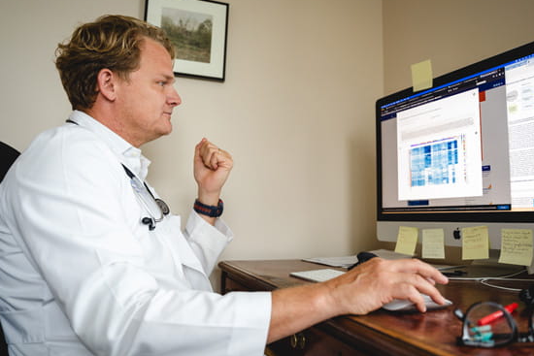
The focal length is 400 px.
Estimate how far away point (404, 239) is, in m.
1.227
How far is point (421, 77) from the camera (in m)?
1.211
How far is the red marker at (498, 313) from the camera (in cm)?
49.8
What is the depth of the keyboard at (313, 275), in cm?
102.1
